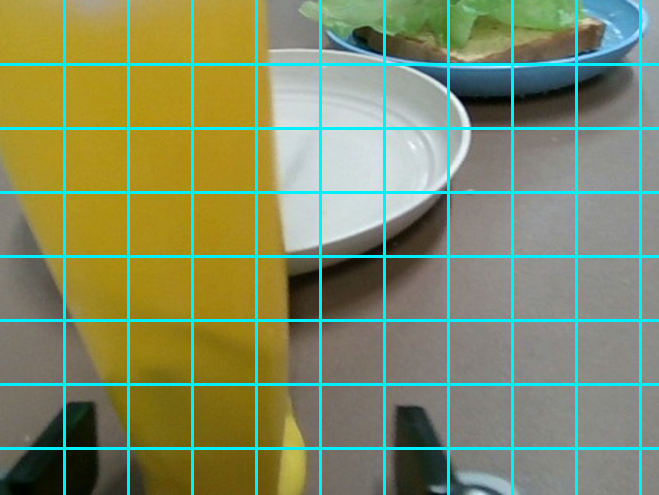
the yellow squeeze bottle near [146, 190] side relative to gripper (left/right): left
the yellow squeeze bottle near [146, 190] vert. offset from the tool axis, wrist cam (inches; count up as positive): 2.8
